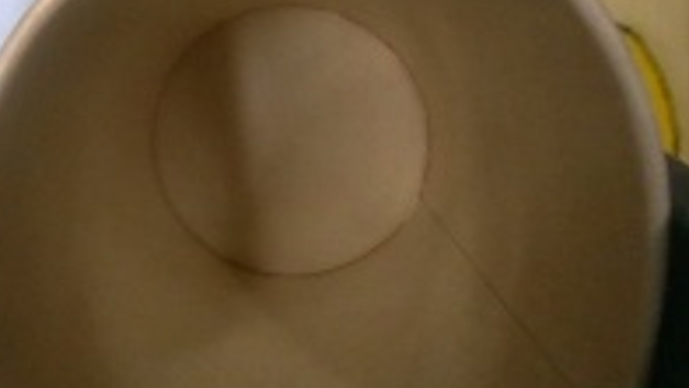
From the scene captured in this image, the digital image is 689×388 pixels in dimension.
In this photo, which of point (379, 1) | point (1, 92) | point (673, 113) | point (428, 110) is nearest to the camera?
point (1, 92)

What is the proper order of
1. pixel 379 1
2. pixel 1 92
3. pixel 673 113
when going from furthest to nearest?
pixel 673 113, pixel 379 1, pixel 1 92

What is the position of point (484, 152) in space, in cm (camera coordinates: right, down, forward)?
(1.7, -0.6, 10.3)

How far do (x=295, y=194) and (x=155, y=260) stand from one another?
3.6 cm

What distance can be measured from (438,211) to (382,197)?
16mm

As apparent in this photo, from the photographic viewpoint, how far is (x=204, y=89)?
13.9 cm

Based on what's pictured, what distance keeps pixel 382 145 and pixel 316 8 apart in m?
0.03

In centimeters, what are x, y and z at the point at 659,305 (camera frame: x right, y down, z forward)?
(2.9, 1.0, 8.0)

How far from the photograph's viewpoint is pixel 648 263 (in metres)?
0.08

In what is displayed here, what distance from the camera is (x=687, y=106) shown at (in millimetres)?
234

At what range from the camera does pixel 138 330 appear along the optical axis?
97 mm

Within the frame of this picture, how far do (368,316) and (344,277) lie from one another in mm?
19

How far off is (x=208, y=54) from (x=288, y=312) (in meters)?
0.05

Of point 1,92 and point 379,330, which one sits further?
point 379,330

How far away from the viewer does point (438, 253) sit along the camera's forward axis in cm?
12.4

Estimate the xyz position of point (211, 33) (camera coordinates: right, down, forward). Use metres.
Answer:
(-0.024, -0.029, 0.134)

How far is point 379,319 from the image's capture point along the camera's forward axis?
0.397 feet

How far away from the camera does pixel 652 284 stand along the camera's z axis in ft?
0.26

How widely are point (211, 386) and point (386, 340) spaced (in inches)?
1.04

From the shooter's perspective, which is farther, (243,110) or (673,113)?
(673,113)

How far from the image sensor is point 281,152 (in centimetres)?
14.5

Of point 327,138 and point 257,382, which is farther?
point 327,138

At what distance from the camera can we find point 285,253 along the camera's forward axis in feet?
0.50
